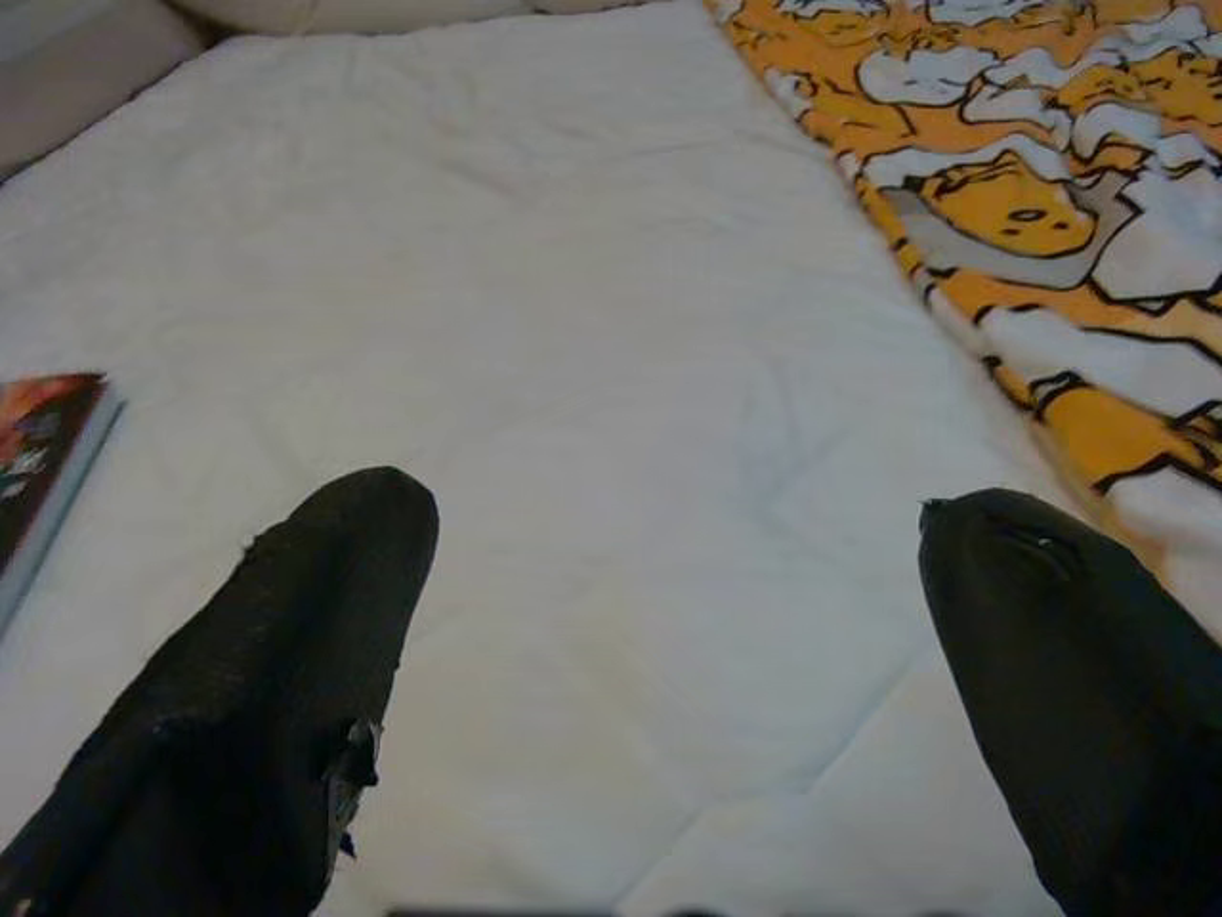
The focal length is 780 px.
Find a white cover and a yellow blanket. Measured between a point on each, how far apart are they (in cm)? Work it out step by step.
White cover: at (537, 266), depth ~ 52.9 cm
Yellow blanket: at (1028, 144), depth ~ 57.6 cm
Gap across the image ~ 37.3 cm
Depth gap = 57.6 - 52.9 = 4.7 cm
Total distance = sqrt(gap across the image**2 + depth gap**2) = sqrt(37.3**2 + 4.7**2) = 37.6 cm
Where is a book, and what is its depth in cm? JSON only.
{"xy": [58, 419], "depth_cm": 40.3}
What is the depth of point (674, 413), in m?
0.40
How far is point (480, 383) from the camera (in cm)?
43.4
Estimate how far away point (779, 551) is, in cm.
33.2
